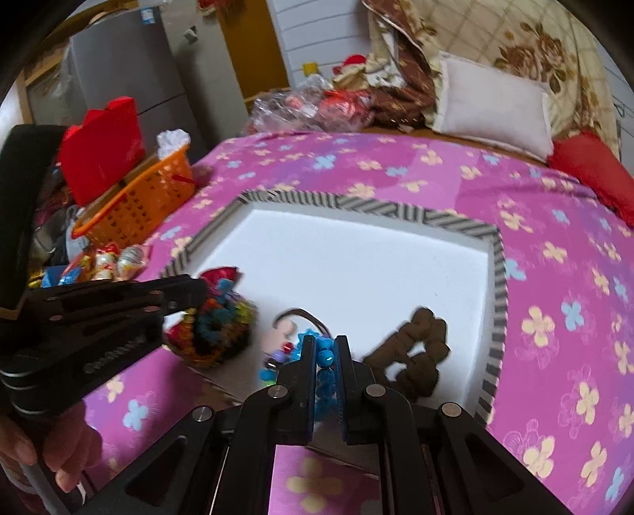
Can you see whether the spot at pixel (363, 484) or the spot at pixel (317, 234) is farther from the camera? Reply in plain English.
The spot at pixel (317, 234) is further away.
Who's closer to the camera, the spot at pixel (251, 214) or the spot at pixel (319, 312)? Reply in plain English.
The spot at pixel (319, 312) is closer to the camera.
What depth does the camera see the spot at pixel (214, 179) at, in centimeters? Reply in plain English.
Roughly 50.4 cm from the viewpoint.
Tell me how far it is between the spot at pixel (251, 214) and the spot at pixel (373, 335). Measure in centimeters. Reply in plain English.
Somewhere around 25.3 cm.
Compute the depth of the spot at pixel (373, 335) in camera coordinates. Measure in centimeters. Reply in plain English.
About 18.7 cm.
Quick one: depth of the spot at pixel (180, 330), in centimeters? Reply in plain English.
The camera is 19.4 cm from the spot at pixel (180, 330).
